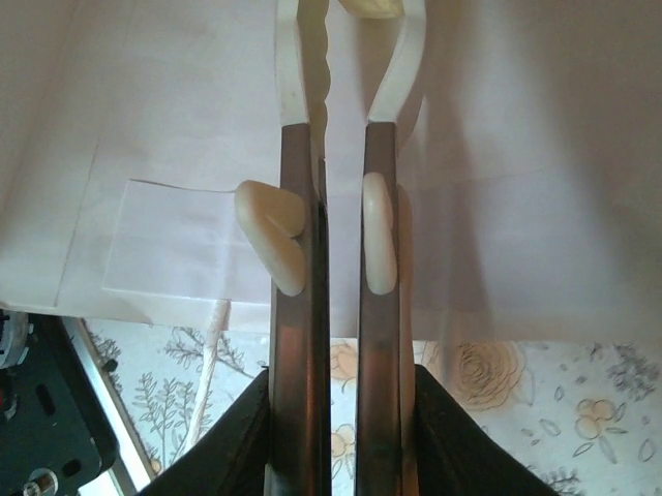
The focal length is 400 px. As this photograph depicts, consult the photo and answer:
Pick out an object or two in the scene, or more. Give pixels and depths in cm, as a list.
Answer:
- bag (516,155): 17.3 cm

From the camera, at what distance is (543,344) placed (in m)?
0.168

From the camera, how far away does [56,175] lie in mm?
206

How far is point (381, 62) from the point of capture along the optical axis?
0.181 m

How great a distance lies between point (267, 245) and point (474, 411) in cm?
13.8

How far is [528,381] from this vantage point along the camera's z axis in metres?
0.168

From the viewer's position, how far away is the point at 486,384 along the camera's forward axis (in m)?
0.171

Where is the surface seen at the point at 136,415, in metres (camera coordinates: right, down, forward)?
(-0.099, 0.083, 0.201)

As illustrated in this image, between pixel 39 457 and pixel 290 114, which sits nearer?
pixel 290 114

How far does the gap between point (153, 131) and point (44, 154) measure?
6.0cm

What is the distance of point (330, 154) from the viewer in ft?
0.595

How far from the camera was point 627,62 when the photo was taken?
16.3 cm

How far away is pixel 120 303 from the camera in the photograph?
0.653 ft

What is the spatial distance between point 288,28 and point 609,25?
143 mm

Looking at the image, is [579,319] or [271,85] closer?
[579,319]

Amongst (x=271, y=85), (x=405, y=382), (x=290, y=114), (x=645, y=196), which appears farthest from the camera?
(x=271, y=85)

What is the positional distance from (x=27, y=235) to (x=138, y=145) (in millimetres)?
72

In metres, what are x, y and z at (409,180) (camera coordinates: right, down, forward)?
(0.034, -0.032, 0.178)
